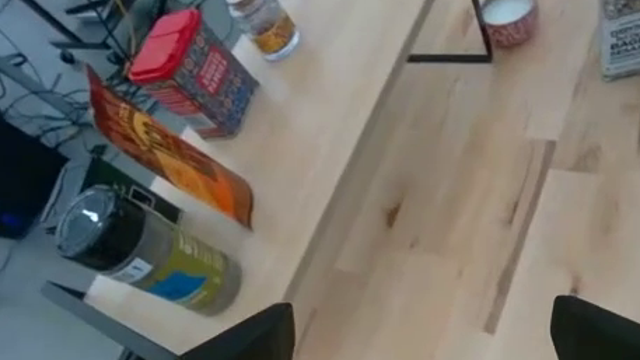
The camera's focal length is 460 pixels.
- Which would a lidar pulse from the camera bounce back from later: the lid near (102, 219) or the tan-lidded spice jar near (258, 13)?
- The tan-lidded spice jar.
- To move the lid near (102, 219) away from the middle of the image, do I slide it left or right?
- Left.
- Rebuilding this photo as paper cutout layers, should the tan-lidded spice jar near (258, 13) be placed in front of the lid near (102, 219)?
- No.
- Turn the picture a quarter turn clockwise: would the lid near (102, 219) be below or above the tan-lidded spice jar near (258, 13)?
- Above.
